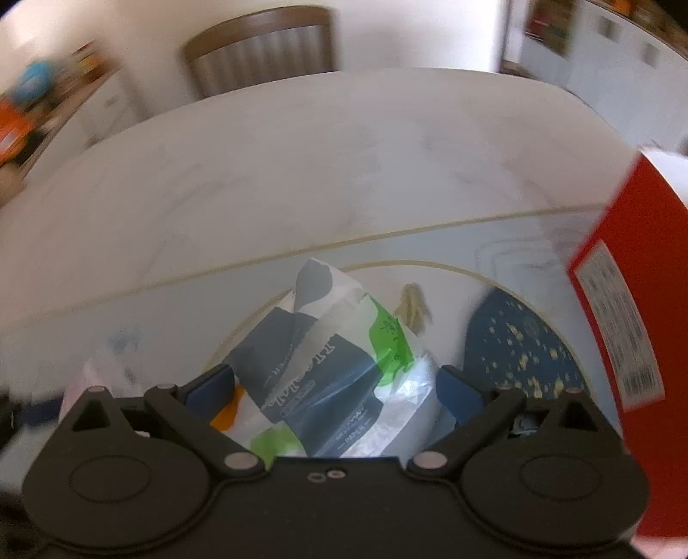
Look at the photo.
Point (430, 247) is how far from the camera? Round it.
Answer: 20 cm
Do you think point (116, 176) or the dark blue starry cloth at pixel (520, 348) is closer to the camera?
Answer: The dark blue starry cloth at pixel (520, 348)
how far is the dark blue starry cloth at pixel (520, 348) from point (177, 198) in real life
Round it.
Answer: 28 cm
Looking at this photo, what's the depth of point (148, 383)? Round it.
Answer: 17 cm
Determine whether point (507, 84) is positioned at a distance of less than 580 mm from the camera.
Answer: Yes
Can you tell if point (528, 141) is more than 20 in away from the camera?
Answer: No
